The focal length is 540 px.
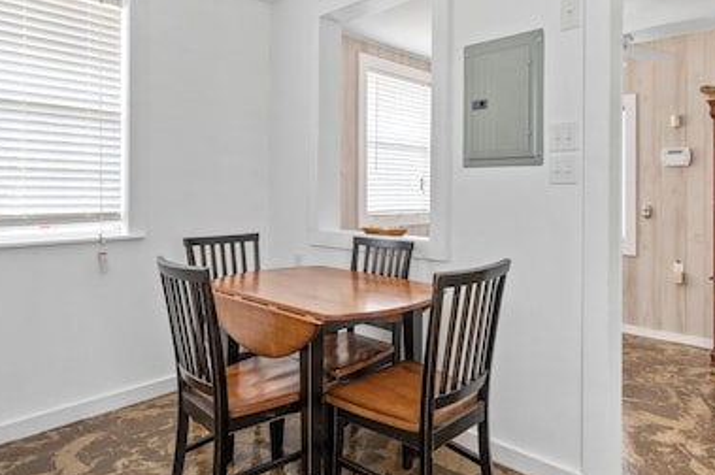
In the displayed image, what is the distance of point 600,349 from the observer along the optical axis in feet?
6.46

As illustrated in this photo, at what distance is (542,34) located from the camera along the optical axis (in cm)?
206

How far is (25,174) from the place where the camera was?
110 inches

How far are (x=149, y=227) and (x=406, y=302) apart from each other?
1.81 meters

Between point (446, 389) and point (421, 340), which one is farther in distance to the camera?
point (421, 340)

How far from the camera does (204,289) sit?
178cm

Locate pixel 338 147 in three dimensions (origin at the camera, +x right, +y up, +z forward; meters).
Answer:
(-0.11, 0.58, 3.41)

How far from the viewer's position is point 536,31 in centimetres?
208

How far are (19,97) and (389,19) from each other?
2293 mm

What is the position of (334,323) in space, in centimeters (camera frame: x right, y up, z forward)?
(-7, -28, 185)

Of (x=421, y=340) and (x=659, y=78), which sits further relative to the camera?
(x=659, y=78)

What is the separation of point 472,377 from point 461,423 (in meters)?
0.15

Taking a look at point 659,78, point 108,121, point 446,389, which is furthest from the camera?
point 659,78

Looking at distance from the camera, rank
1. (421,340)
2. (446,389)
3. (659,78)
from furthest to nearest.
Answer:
1. (659,78)
2. (421,340)
3. (446,389)

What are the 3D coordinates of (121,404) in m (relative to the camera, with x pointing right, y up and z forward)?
(-1.25, -0.88, 3.12)

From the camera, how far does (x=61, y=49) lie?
2.83 m

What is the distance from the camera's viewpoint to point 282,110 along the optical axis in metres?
3.56

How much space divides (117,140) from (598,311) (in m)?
2.62

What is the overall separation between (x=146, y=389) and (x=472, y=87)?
2434 mm

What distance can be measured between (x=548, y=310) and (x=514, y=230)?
1.16 feet

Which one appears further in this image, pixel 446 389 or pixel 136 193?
pixel 136 193

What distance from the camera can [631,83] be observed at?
4071mm

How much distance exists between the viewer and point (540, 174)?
83.7 inches
